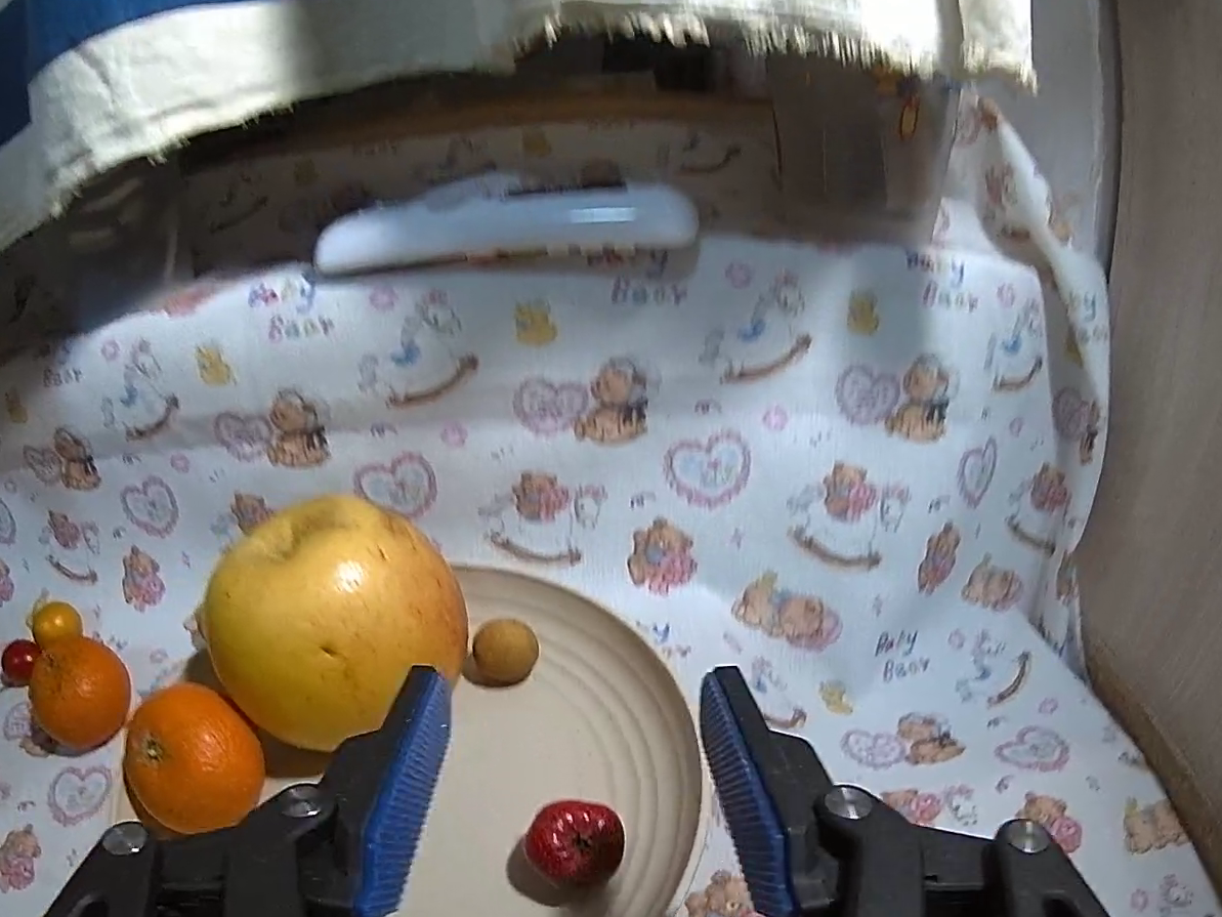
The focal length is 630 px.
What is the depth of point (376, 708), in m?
0.175
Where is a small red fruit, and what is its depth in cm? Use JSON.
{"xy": [574, 839], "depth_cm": 15.1}
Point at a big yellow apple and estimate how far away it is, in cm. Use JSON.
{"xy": [336, 622], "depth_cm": 16.7}
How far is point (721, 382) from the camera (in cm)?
24.1
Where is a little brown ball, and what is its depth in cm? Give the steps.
Pixel: (505, 653)
Endpoints: (494, 686), (514, 618)
Span in the image = sqrt((514 - 494)^2 + (686 - 618)^2) = 71 px
True span: about 2.6 cm
Distance from the camera = focal length * true span / span in the image = 630 * 2.6 / 71 = 23.1 cm
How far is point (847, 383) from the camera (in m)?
0.239
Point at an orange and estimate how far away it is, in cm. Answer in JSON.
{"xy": [195, 757], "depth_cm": 15.1}
